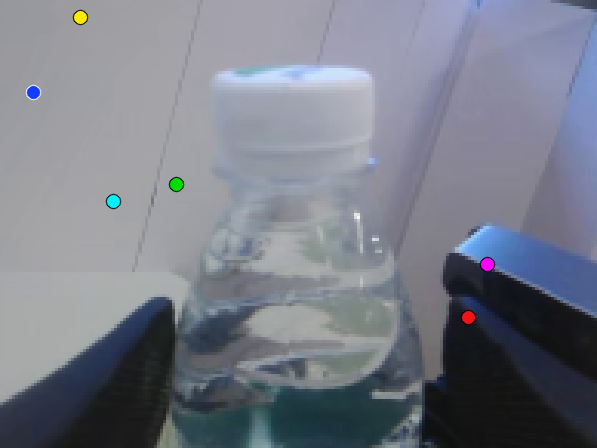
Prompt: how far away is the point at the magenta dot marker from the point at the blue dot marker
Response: 80 cm

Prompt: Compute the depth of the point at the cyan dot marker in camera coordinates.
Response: 88 cm

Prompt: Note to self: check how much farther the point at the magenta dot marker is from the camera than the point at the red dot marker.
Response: 2 cm

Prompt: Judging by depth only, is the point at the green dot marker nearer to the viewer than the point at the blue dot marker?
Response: nope

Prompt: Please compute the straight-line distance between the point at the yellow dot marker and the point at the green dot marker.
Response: 33 cm

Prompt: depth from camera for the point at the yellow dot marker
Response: 75 cm

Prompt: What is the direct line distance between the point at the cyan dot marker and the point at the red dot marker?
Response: 86 cm

